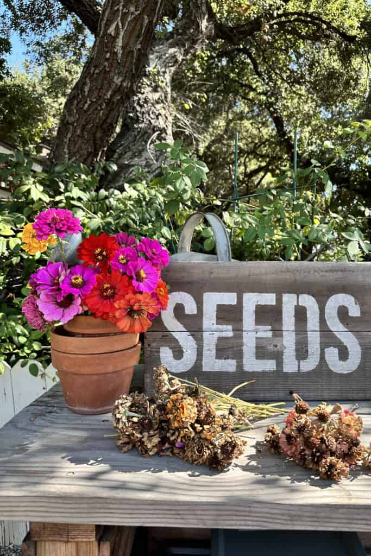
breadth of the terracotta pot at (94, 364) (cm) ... 14.9
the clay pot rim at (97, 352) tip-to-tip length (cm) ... 15.4
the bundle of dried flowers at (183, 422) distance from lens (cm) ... 99.8
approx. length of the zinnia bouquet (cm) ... 26.4
